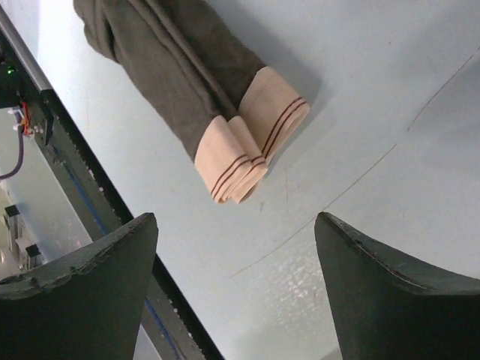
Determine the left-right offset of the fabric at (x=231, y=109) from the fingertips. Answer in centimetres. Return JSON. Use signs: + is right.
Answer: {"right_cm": -0.3}
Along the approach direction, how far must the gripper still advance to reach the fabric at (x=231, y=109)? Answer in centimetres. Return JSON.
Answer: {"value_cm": 6.8}
